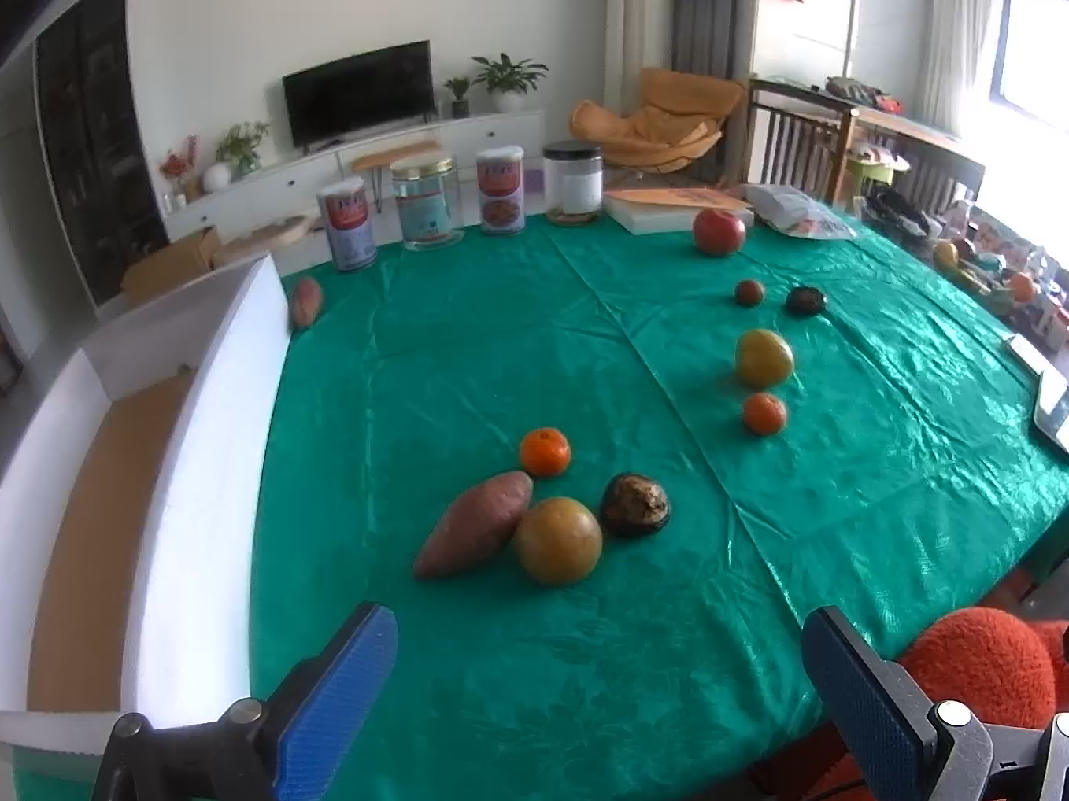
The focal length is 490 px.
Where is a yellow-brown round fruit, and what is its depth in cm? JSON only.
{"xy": [556, 536], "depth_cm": 25.3}
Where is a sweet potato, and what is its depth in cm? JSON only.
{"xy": [474, 529], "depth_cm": 26.3}
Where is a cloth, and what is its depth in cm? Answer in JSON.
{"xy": [534, 717], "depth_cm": 22.3}
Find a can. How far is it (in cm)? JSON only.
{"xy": [342, 201], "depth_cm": 48.0}
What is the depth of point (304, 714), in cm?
6.5
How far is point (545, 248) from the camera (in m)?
0.576
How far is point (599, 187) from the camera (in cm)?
61.4
